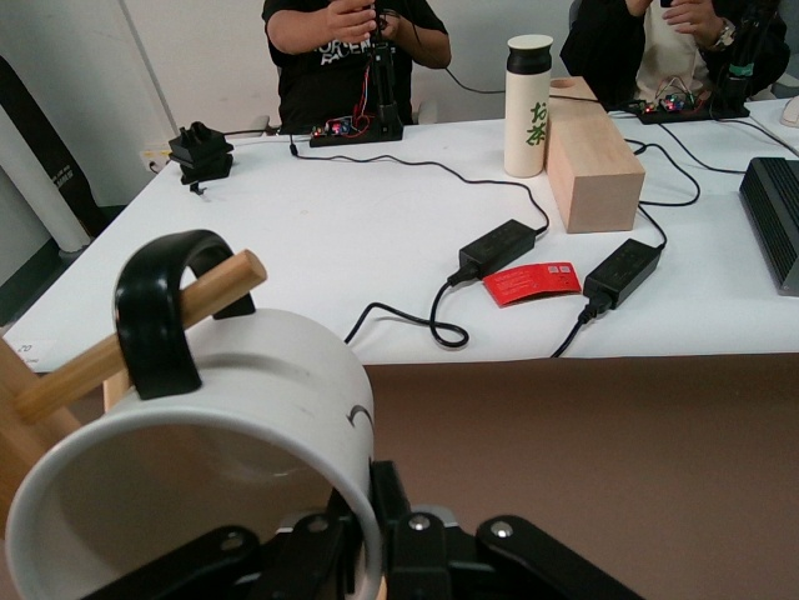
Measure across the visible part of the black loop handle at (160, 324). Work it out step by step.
Real size ≈ 4.8 cm
Endpoints: (143, 399), (182, 232)
Apparent size = sqrt((182 - 143)^2 + (399 - 232)^2) = 171 px
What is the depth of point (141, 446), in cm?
16.8
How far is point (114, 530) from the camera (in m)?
0.152
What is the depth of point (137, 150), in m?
2.177
